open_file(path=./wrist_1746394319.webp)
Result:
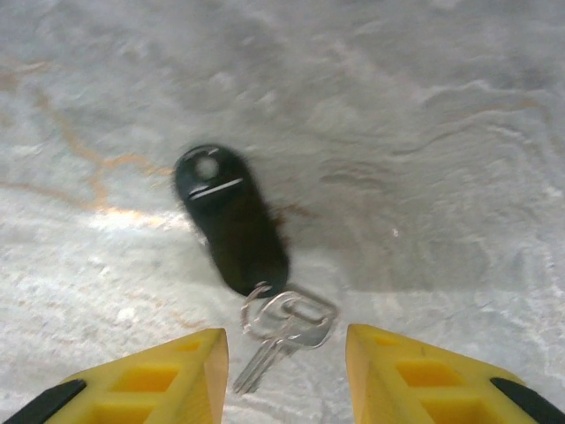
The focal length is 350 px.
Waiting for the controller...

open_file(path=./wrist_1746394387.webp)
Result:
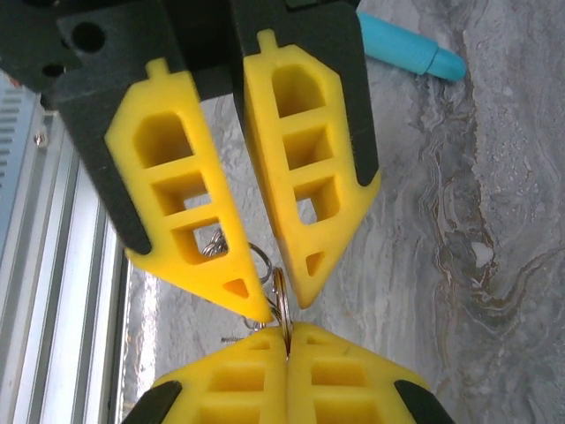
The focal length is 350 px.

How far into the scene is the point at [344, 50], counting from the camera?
0.073 metres
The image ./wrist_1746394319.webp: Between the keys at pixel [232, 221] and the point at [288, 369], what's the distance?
0.062 metres
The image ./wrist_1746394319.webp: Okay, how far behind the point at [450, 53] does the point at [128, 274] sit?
0.030 metres
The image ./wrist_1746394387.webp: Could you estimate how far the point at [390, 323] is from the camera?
0.267 metres
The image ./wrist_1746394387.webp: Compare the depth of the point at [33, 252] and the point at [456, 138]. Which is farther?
the point at [456, 138]
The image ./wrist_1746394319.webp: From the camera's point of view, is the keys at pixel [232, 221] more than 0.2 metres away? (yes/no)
no
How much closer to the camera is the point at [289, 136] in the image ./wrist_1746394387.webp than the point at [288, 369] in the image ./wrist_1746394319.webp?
0.048 metres
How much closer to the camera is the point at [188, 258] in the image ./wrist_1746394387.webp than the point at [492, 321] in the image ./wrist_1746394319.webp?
0.031 metres
